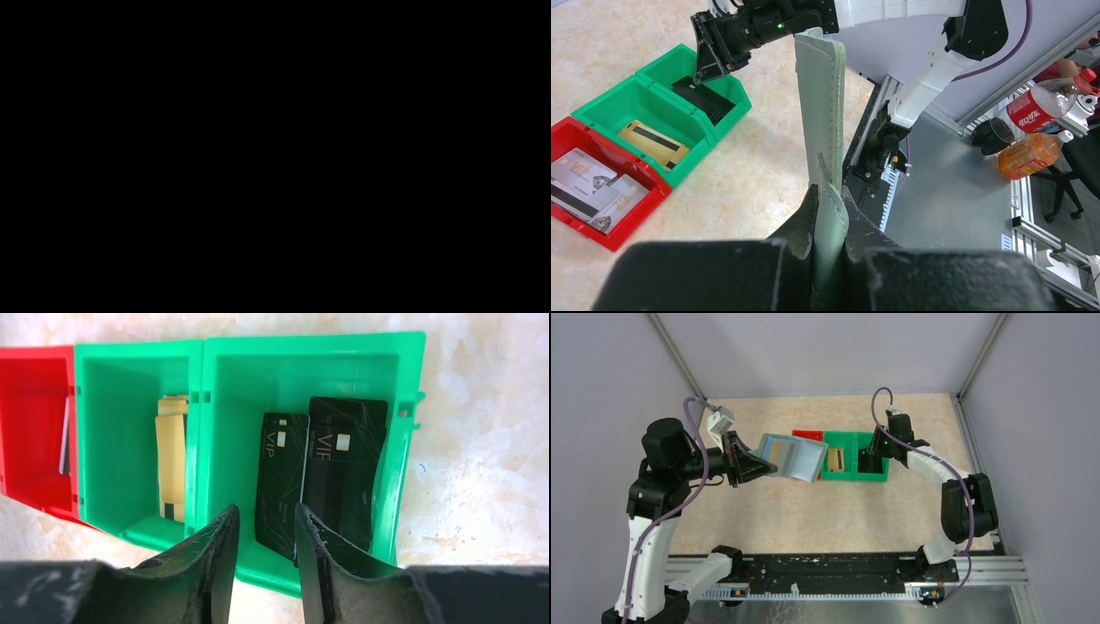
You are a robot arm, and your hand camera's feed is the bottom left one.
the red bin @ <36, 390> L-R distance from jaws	left by 0.24 meters
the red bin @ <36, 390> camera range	0.28 meters
